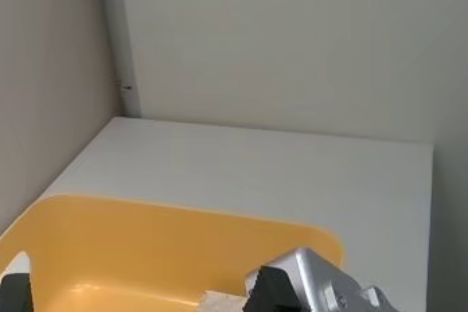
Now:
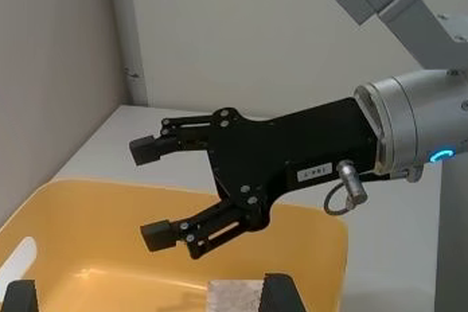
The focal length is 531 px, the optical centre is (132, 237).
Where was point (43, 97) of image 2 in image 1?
[36, 108]
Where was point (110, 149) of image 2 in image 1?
[104, 163]
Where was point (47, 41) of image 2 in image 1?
[41, 51]
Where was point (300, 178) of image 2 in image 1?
moved
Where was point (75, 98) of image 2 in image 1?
[69, 110]
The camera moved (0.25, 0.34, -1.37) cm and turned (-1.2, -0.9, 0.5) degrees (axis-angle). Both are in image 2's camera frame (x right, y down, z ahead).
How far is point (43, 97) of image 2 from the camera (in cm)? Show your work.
Match in image 1: (36, 108)
Lens distortion: small
Corrected for the turn = (36, 108) rotated by (1.2, 0.9, -0.5) degrees = (43, 97)
Parallax in x = 43 - 43 = 0 px, too small to triangulate
Estimated depth ≈ 75.8 cm
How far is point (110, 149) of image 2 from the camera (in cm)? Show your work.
Match in image 1: (104, 163)
Lens distortion: small
Corrected for the turn = (104, 163) rotated by (1.2, 0.9, -0.5) degrees = (112, 152)
Parallax in y = 152 - 149 = 3 px, too small to triangulate
Estimated depth ≈ 87.4 cm
